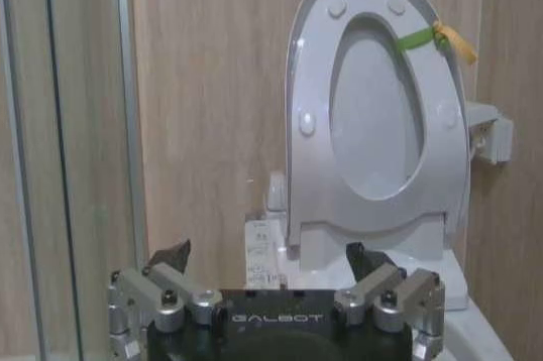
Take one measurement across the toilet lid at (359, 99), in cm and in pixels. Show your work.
Physical size: about 37.9 cm
Edge pixels: (287, 101), (462, 98)
Size in pixels = sqrt((462 - 287)^2 + (101 - 98)^2) = 175 px
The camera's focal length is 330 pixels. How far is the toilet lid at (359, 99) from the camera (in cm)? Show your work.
Depth = focal length * physical size / size in pixels = 330 * 37.9 / 175 = 71.5 cm
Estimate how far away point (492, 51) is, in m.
1.009
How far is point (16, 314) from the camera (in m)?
1.014
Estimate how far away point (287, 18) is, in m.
0.982
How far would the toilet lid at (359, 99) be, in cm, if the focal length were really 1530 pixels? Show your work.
Depth = focal length * physical size / size in pixels = 1530 * 37.9 / 175 = 331.4 cm
